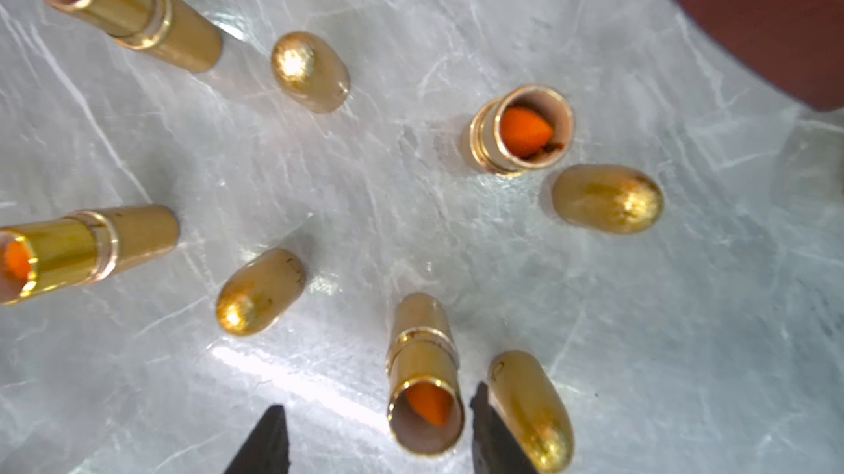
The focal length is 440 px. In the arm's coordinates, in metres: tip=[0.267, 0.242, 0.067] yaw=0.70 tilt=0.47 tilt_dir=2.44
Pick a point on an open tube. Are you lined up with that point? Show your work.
Open tube: pixel (425, 372)
Going straight down, the gripper lands at: (384, 429)
Offset right in the image ≈ 0.009 m
Offset up in the image ≈ 0.012 m
Image right, in the arm's axes = (cos(yaw), sin(yaw)) = (cos(0.70), sin(0.70)) = (0.765, 0.644)
Image up, in the arm's axes = (-sin(yaw), cos(yaw)) = (-0.644, 0.765)
Move = offset right · image right + offset up · image up = 0.009 · (0.765, 0.644) + 0.012 · (-0.644, 0.765) = (-0.001, 0.015) m
Target = tip + move = (0.267, 0.242) + (-0.001, 0.015) = (0.266, 0.257) m
Length of the move = √((-0.001)² + 0.015²) = 0.015 m
Lined up (within 0.02 m)? 0.015 < 0.02, so yes
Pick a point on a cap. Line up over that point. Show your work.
Cap: pixel (530, 410)
Going straight down, the gripper lands at: (384, 429)
Offset right in the image ≈ 0.037 m
Offset up in the image ≈ -0.007 m (as if seen from straight overhead; perspective puts the point's pixel above the landing spot)
Image right, in the arm's axes = (cos(yaw), sin(yaw)) = (cos(0.70), sin(0.70)) = (0.765, 0.644)
Image up, in the arm's axes = (-sin(yaw), cos(yaw)) = (-0.644, 0.765)
Move = offset right · image right + offset up · image up = 0.037 · (0.765, 0.644) + (-0.007) · (-0.644, 0.765) = (0.033, 0.018) m
Target = tip + move = (0.267, 0.242) + (0.033, 0.018) = (0.300, 0.260) m
Length of the move = √(0.033² + 0.018²) = 0.038 m
Lined up already (within 0.02 m)? 0.038 ≥ 0.02, so no
